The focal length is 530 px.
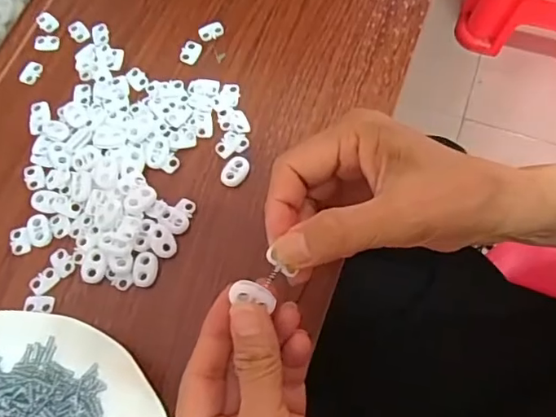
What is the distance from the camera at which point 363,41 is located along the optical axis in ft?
1.330

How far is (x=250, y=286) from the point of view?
0.813 ft

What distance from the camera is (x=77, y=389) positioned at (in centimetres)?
30.9

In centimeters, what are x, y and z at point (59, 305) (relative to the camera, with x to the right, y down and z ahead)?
(-13.9, 6.2, 34.0)

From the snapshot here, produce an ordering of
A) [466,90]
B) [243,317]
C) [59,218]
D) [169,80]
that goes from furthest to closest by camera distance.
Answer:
[466,90]
[169,80]
[59,218]
[243,317]

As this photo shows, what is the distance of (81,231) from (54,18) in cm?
18.4

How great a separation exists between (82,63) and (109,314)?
192 mm

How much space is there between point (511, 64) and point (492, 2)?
12.7cm

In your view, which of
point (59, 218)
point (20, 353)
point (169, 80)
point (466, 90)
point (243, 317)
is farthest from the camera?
point (466, 90)

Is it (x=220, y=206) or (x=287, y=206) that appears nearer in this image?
(x=287, y=206)

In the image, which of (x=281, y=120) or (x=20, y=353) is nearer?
(x=20, y=353)

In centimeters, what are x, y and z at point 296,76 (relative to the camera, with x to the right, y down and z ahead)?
(1.4, -9.9, 39.7)

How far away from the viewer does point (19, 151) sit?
377 millimetres

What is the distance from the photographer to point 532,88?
1018 mm

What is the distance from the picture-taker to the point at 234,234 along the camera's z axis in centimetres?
35.8

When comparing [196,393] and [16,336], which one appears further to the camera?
[16,336]

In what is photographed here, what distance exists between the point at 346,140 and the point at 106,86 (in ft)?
0.724

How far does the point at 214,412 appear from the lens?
24.7 centimetres

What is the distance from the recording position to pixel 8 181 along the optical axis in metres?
0.369

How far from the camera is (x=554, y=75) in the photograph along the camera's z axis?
3.305ft

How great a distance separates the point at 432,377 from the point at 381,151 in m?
0.232

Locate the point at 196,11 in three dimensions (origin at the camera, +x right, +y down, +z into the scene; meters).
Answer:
(-0.063, -0.154, 0.417)

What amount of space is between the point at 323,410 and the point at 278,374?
7.27 inches
